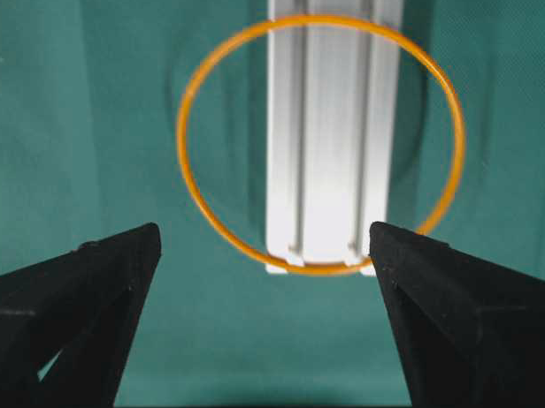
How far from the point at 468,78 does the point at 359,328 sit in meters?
0.170

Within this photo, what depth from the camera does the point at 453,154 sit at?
30.7 cm

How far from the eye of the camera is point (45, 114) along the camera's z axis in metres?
0.293

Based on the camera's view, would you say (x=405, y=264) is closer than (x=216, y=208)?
Yes

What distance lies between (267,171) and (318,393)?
182 mm

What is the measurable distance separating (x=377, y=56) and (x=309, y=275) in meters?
0.147

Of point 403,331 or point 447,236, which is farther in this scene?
point 447,236

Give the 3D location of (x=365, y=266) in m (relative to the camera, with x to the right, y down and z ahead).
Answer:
(0.052, 0.035, 0.319)

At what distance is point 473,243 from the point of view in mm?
336

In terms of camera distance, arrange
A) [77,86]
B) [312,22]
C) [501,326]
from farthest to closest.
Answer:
[77,86], [312,22], [501,326]

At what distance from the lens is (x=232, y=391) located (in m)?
0.388

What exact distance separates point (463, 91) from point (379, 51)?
6.0cm

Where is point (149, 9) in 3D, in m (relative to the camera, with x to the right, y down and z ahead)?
(-0.059, -0.093, 0.276)

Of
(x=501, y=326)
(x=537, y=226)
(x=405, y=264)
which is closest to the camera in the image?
(x=501, y=326)

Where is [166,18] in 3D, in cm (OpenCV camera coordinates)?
(-5.1, -8.9, 27.8)

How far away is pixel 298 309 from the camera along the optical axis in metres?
0.364

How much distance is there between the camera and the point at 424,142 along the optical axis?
0.995 feet

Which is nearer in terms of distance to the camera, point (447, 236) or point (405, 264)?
point (405, 264)

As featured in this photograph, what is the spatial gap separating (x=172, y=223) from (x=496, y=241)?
0.187 metres

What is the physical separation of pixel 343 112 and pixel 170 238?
0.409 ft

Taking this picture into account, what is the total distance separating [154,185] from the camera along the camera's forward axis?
30.9 centimetres

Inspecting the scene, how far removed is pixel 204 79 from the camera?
28.9 cm

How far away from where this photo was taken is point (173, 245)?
0.331 metres
